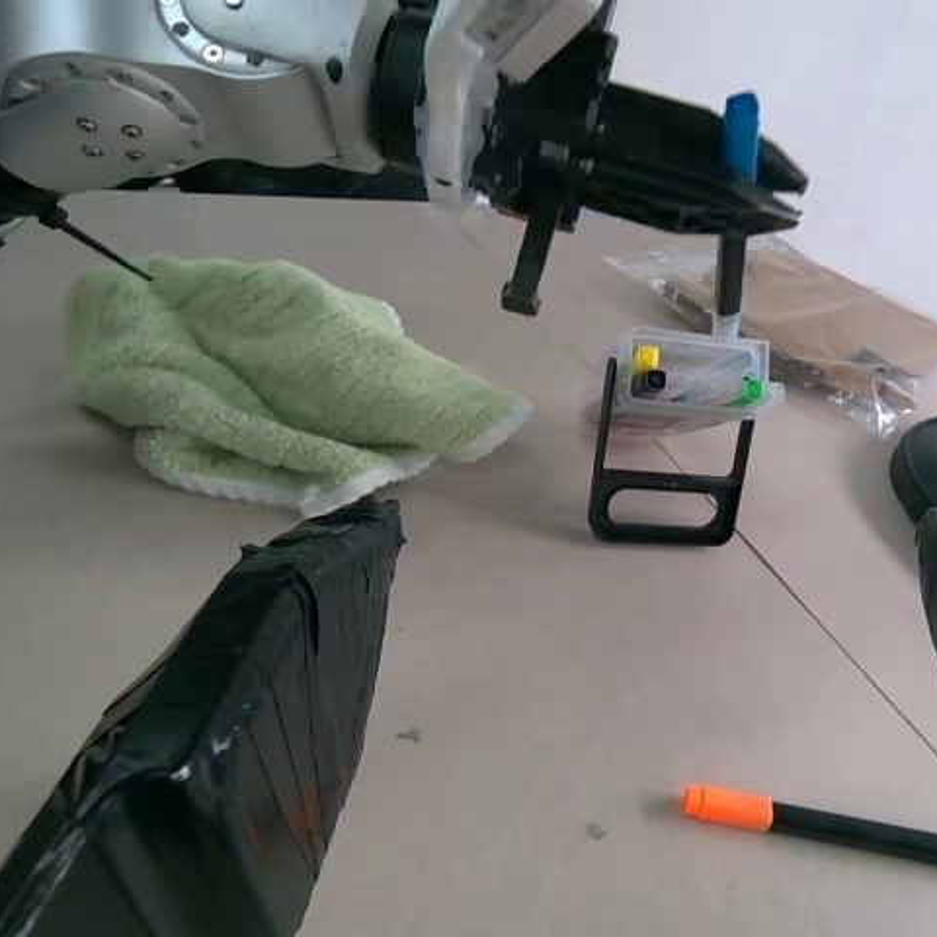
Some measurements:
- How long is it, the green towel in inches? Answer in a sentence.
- I'd say 9.1in.
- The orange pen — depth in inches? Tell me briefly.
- Roughly 10.3in.
